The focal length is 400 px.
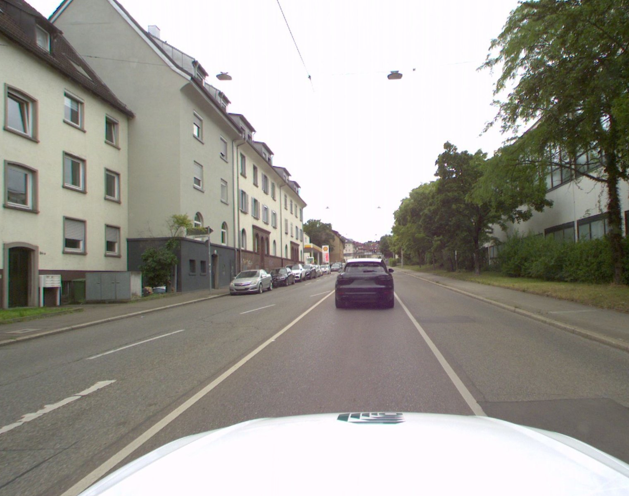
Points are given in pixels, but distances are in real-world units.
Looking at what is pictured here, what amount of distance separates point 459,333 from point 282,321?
4755mm

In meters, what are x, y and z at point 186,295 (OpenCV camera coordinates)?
(-6.67, 2.55, 22.45)

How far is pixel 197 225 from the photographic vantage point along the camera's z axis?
75.2 ft

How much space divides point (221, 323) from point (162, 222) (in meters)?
14.2

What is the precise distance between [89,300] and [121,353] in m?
12.8

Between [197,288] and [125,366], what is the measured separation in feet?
62.1

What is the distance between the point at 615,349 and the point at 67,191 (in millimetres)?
21397

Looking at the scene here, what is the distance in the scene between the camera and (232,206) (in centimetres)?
3199

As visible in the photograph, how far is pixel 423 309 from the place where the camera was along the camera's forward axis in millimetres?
12415

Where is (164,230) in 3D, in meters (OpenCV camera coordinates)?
(-8.11, -0.94, 23.58)

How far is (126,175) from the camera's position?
2412cm

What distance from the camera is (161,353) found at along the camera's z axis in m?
7.60

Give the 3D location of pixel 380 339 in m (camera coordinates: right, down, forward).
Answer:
(1.32, 1.78, 7.73)

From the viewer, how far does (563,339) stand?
712 cm

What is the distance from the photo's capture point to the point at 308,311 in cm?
1267

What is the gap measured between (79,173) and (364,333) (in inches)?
706

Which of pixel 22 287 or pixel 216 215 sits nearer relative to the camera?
pixel 22 287

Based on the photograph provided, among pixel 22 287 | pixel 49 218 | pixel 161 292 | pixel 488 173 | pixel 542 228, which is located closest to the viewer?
pixel 488 173

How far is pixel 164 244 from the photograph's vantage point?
22.6 m

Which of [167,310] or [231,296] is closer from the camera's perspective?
[167,310]

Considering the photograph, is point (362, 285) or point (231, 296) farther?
point (231, 296)

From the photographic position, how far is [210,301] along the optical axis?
1910 centimetres

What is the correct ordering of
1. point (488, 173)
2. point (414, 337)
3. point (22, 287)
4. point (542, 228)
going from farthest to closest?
point (542, 228), point (22, 287), point (488, 173), point (414, 337)
